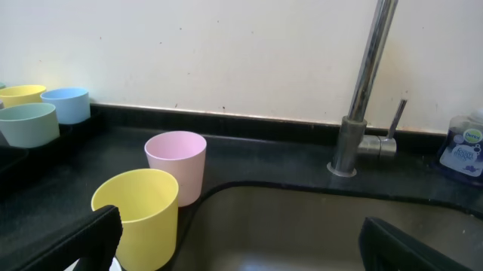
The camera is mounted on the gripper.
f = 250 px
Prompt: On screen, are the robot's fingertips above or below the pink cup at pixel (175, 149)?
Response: below

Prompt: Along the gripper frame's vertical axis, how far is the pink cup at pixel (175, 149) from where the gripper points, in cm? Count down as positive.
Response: 9.5

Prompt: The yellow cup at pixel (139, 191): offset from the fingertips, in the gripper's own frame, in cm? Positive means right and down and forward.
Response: [-10.9, 9.7, 13.1]

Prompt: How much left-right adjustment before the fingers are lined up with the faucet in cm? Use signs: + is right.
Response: 17.4

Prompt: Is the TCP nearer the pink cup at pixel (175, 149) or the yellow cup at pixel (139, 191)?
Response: yellow cup

